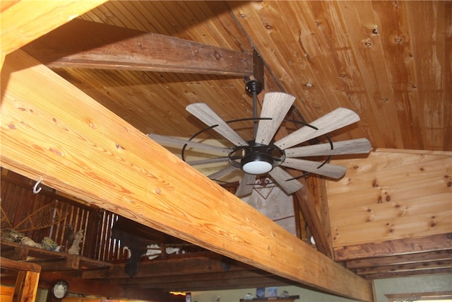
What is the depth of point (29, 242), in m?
4.68
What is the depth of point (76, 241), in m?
5.69
